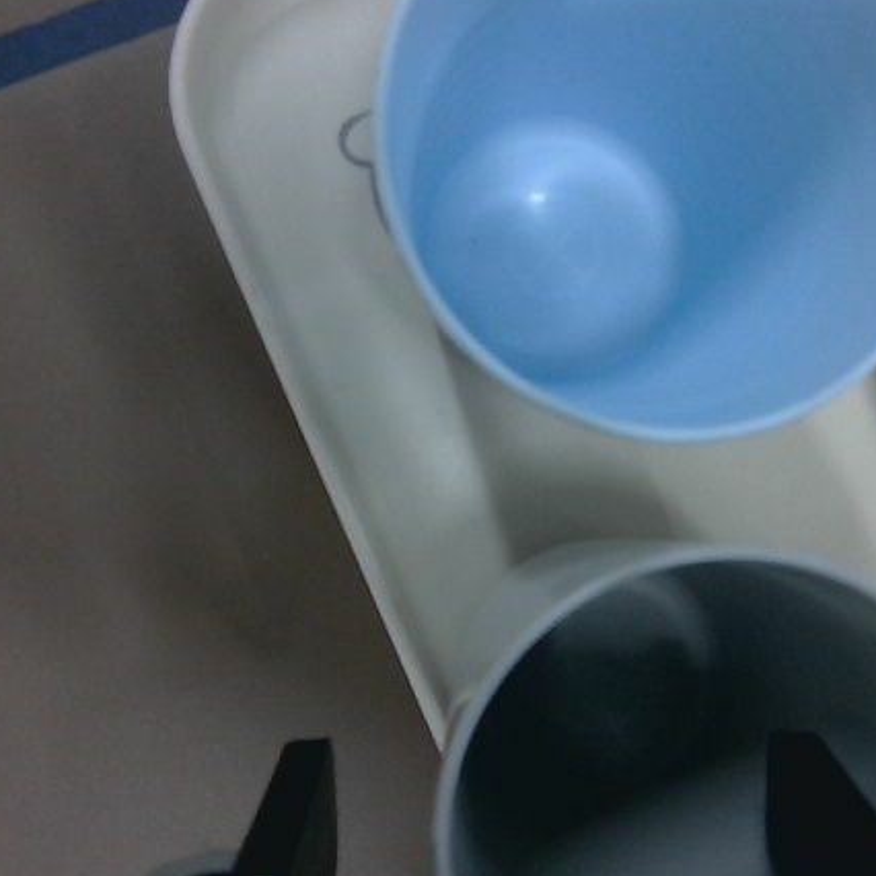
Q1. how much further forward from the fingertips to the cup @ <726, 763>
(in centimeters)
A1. 2.6

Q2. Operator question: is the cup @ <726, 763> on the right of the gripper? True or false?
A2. true

